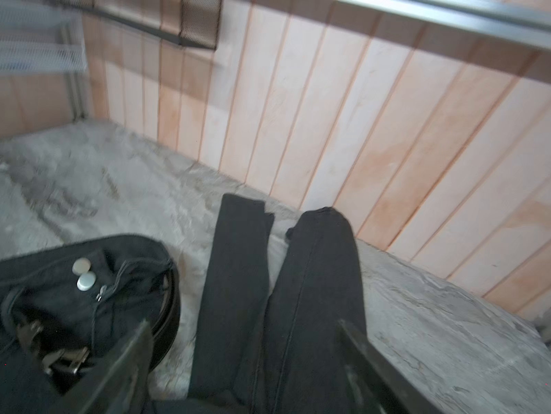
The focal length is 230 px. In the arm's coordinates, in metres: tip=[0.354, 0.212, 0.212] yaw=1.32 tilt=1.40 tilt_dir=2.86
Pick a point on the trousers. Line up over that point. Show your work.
Trousers: pixel (266, 365)
Spot straight below the gripper: below the image
Gap right in the image ≈ 0.065 m
Gap up in the image ≈ 0.067 m
Image right, in the arm's axes = (cos(yaw), sin(yaw)) = (cos(1.32), sin(1.32)) = (0.248, 0.969)
Image up, in the arm's axes = (-sin(yaw), cos(yaw)) = (-0.969, 0.248)
Move = gap right · image right + gap up · image up = 0.065 · (0.248, 0.969) + 0.067 · (-0.969, 0.248) = (-0.049, 0.080) m
Goal = tip + move = (0.354, 0.212) + (-0.049, 0.080) = (0.305, 0.292) m
Distance to move = √((-0.049)² + 0.080²) = 0.094 m
Already lined up (within 0.02 m)? 0.094 ≥ 0.02, so no
